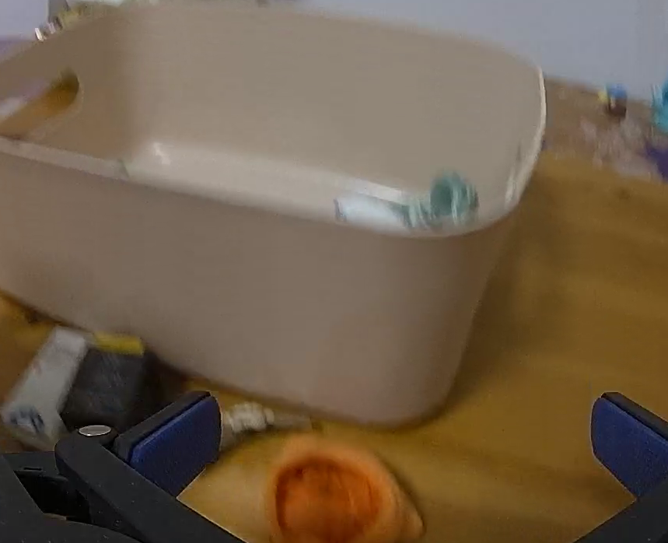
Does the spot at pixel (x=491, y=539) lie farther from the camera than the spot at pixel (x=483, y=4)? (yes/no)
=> No.
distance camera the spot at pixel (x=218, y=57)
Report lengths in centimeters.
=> 38 cm.
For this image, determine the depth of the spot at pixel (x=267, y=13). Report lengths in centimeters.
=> 35 cm.
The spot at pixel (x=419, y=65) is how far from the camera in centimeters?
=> 33 cm.
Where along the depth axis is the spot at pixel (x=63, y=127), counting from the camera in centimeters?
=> 36 cm.
